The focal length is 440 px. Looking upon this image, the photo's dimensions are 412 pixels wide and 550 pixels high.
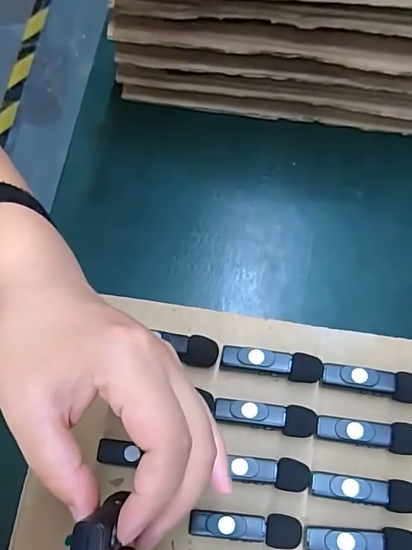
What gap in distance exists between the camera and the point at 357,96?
379 mm

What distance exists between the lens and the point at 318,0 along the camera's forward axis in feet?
1.068

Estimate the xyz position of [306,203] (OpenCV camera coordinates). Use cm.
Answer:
(7.9, -5.0, 37.7)

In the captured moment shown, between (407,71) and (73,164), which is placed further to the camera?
(73,164)

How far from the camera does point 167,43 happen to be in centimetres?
36.8

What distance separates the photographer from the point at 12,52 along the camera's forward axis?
1425 millimetres

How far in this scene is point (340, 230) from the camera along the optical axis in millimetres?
363

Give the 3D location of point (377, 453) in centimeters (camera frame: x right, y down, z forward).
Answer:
(10.9, 11.3, 26.2)

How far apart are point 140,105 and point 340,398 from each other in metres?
0.290

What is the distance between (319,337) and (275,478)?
0.099m

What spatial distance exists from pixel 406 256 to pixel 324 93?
0.452 ft

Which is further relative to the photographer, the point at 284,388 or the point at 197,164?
the point at 197,164

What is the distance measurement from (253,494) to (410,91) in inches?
11.95

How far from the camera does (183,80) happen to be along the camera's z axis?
39.8cm

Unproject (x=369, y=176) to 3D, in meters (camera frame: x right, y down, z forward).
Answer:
(0.128, -0.070, 0.381)

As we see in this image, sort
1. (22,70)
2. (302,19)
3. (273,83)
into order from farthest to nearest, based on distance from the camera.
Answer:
(22,70)
(273,83)
(302,19)

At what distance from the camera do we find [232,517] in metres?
0.236

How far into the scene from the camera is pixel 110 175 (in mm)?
387

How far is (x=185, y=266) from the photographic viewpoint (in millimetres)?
351

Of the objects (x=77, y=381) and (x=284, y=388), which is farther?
(x=284, y=388)

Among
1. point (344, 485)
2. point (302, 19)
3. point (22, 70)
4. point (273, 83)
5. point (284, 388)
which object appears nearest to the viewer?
point (344, 485)

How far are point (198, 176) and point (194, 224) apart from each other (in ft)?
0.143

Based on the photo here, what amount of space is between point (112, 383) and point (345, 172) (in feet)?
0.953
